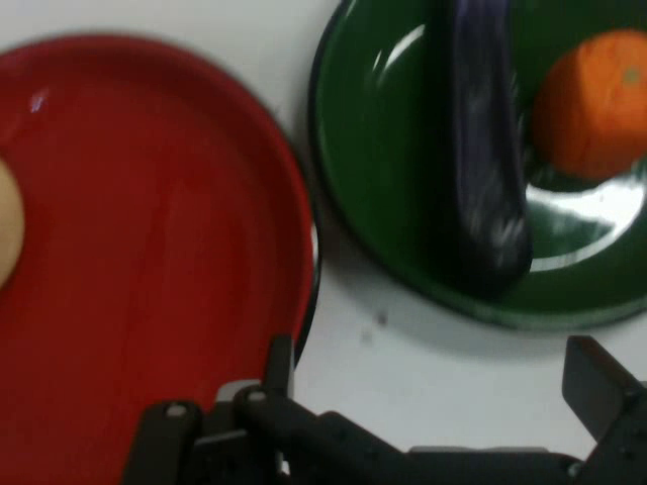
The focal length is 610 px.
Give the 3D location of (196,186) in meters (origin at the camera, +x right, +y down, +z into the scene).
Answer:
(-0.068, -0.030, 0.326)

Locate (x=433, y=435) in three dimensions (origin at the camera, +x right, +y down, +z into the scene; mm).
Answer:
(52, 93, 294)

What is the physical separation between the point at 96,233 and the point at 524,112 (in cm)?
23.6

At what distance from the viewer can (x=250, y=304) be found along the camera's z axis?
1.009ft

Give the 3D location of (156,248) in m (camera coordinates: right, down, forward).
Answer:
(-0.088, 0.003, 0.322)

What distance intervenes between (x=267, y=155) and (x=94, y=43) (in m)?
0.11

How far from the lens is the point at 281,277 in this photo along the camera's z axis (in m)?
0.30

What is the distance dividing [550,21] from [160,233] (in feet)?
0.79

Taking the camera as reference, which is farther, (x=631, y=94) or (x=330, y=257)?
(x=330, y=257)

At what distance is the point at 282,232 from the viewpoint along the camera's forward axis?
0.30m

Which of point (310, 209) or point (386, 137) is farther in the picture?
point (386, 137)

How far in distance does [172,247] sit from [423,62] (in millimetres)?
168

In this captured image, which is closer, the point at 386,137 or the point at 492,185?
the point at 492,185

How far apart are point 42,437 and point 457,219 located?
0.735ft

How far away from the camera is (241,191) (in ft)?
1.05

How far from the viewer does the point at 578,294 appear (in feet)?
0.96

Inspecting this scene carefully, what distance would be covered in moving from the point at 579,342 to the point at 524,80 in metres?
0.21

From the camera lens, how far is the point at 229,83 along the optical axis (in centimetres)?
31.0

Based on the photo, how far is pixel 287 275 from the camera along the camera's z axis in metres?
0.30

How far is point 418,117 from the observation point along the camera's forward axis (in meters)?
0.33

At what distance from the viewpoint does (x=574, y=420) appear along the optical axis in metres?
0.29
